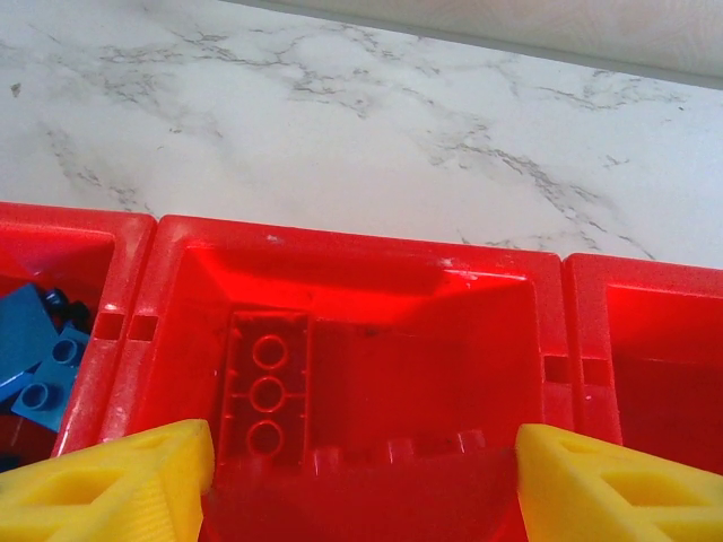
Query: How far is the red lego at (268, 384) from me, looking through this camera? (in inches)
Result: approx. 6.6 in
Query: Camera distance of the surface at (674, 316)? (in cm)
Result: approx. 14.1 cm
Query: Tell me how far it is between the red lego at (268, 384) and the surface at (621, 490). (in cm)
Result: approx. 12.5 cm
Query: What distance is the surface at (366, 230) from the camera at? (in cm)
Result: approx. 21.8 cm
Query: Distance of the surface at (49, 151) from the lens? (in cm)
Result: approx. 23.0 cm
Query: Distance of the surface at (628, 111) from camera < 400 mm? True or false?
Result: true
